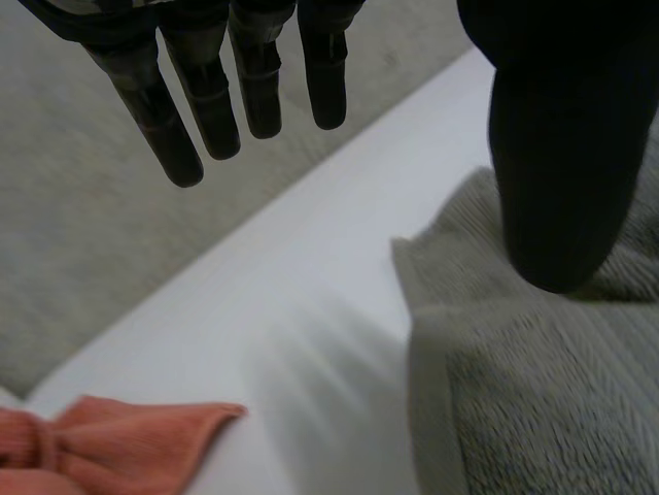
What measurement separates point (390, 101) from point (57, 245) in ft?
1.892

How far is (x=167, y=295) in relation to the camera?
1.898 feet

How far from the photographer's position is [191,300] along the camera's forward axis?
51.4cm

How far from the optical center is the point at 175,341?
44.0 centimetres

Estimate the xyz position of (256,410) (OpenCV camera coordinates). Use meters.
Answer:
(-0.052, 0.113, 0.285)

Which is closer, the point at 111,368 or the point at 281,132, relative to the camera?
the point at 111,368

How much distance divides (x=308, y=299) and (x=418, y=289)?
0.361ft

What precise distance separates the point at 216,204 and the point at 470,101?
0.399m

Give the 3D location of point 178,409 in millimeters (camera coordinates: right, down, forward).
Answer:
(-108, 113, 286)

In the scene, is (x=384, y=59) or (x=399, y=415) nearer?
(x=399, y=415)

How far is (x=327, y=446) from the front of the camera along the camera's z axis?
0.233 meters

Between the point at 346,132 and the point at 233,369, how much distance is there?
486mm

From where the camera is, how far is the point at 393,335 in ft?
0.898

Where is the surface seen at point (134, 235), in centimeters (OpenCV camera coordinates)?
(-28.8, -2.3, 59.2)

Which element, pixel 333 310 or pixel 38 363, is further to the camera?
pixel 38 363

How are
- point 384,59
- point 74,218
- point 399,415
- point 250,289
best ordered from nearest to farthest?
1. point 399,415
2. point 250,289
3. point 74,218
4. point 384,59

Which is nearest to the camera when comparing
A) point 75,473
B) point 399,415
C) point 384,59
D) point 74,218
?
point 399,415

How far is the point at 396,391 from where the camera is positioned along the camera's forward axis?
0.238 metres

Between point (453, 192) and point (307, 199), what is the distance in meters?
0.259

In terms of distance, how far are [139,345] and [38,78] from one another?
0.355m

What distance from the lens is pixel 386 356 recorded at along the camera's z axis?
263 millimetres

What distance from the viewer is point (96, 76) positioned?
20.66 inches

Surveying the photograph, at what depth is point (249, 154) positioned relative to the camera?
638 mm
